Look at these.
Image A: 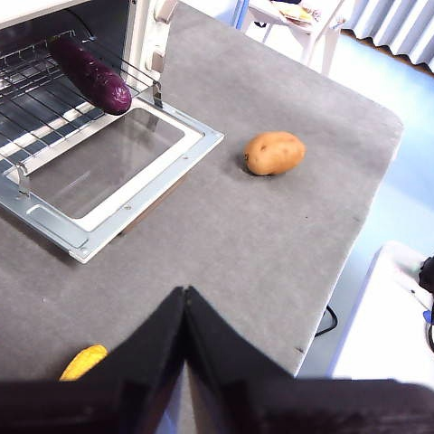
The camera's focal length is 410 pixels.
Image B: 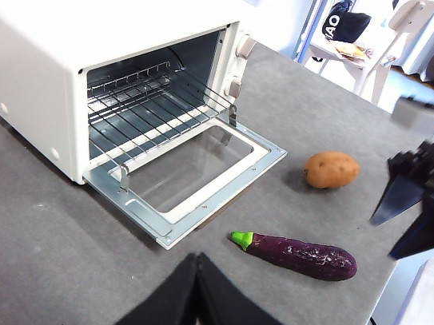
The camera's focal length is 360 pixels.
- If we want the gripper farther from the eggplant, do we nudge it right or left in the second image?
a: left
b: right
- a
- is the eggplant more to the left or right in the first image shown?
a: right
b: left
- b
